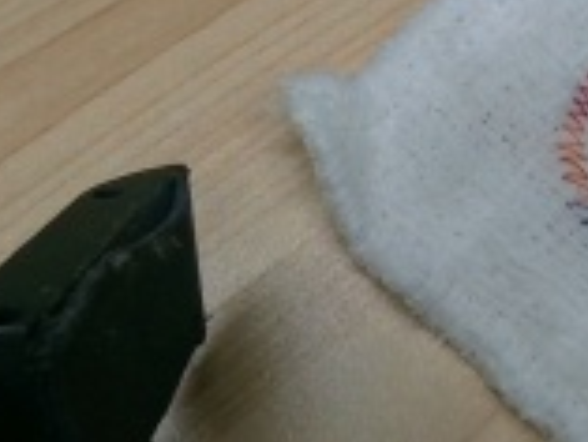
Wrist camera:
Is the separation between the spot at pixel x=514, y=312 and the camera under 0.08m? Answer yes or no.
no
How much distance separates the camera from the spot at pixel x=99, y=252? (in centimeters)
Depth: 7.6cm.
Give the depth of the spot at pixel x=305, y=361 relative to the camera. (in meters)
Looks like 0.105m.
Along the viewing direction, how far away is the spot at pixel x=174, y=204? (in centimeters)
Close to 8.9cm.
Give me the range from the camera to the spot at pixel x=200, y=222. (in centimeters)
The spot at pixel x=200, y=222 sits about 11.7cm away.
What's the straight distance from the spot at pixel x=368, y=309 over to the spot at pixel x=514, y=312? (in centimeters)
Looks like 1.9cm.
